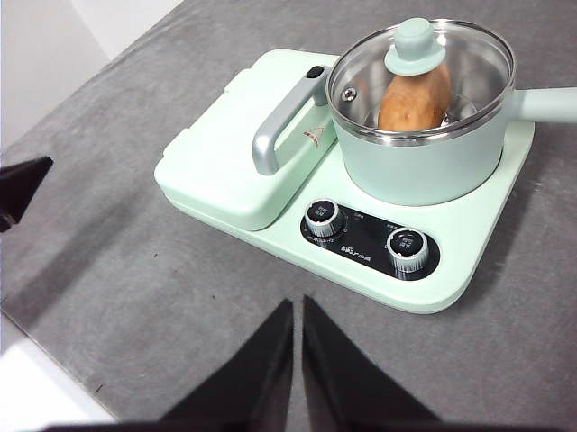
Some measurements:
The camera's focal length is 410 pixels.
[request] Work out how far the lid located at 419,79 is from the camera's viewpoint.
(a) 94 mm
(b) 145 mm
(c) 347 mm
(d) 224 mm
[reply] c
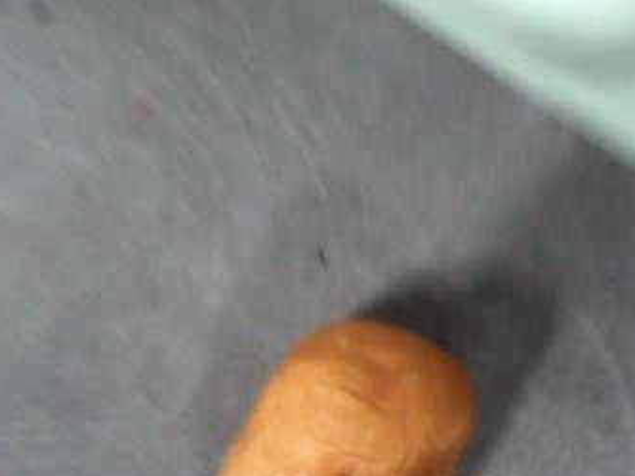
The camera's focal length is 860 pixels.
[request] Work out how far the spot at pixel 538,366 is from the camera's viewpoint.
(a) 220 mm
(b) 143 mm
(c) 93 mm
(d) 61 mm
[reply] a
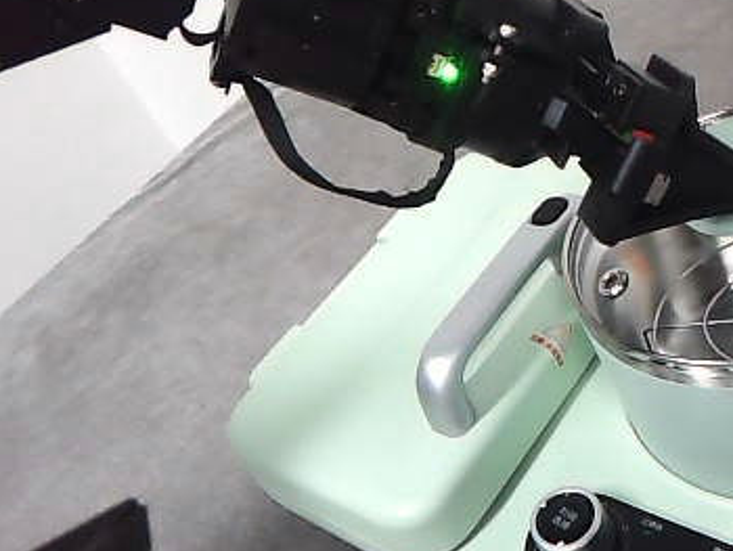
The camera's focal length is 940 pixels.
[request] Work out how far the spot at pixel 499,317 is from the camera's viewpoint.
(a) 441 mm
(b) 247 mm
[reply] a
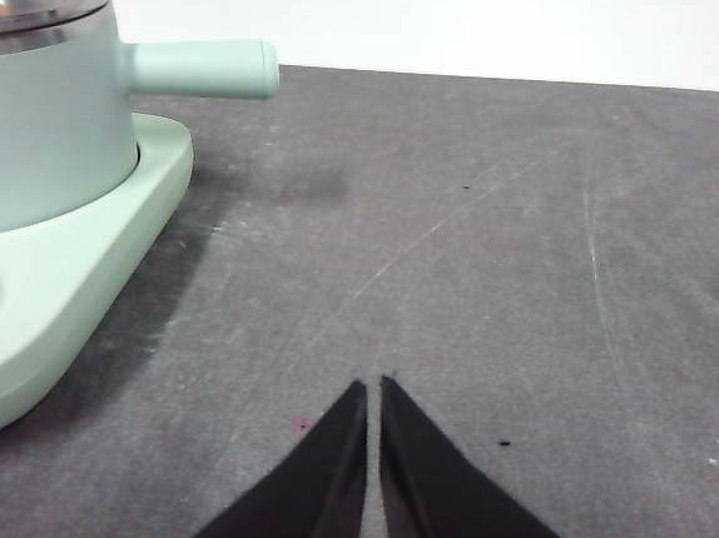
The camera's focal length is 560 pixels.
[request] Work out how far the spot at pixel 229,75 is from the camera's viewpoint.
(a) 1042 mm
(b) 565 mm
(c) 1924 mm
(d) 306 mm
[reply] d
